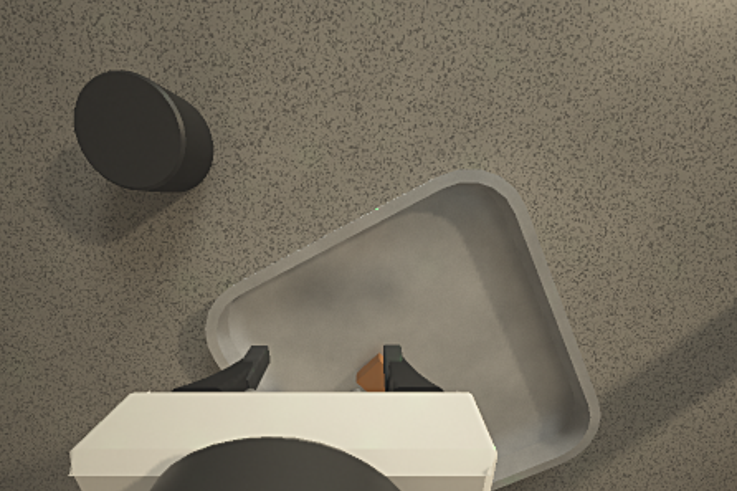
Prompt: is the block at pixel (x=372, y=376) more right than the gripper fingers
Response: Yes.

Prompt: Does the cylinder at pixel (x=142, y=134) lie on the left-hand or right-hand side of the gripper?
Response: Easy: left.

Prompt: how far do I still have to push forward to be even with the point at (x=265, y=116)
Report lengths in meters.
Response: The point at (x=265, y=116) is 0.064 m ahead.

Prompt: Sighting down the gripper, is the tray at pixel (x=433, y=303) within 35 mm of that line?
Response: No.

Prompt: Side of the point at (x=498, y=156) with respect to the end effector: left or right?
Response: Pretty sure it's right.

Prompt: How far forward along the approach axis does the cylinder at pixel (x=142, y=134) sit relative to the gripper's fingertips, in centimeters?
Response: Still 3.2 cm.

